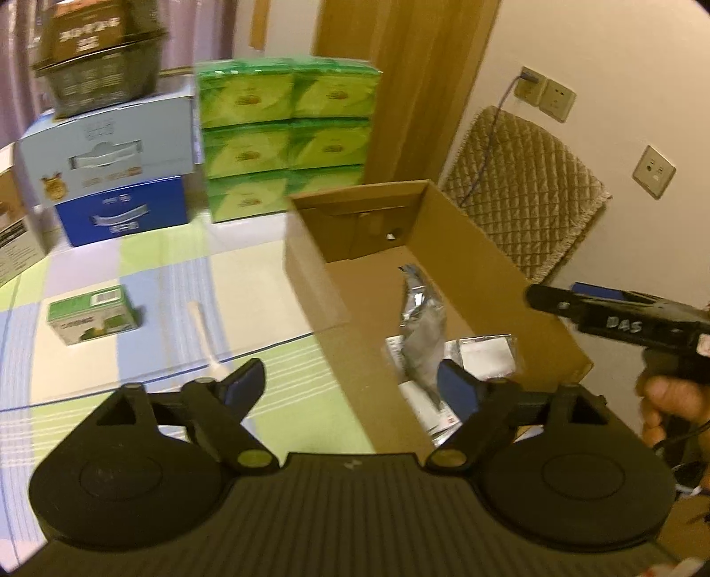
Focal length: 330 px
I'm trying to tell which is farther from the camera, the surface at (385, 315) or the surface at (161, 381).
The surface at (385, 315).
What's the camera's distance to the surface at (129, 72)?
Around 278mm.
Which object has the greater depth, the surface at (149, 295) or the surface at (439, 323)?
The surface at (149, 295).
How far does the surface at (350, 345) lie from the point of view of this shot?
Around 295mm.
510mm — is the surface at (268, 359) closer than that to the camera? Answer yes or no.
Yes.
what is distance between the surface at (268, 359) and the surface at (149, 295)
Around 189mm.
